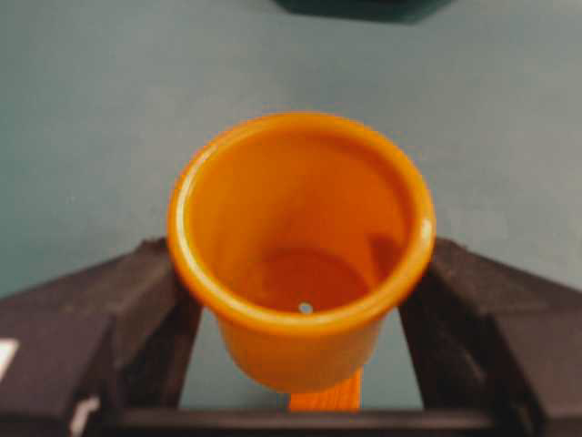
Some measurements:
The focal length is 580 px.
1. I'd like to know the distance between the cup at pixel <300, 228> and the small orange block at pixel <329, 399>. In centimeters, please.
7.4 cm
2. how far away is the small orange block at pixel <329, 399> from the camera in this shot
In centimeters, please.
19.8 cm
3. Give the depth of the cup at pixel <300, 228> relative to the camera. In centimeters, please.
15.5 cm
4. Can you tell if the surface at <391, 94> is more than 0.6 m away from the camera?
no
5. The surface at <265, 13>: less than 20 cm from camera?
no
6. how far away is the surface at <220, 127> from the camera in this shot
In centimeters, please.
29.6 cm
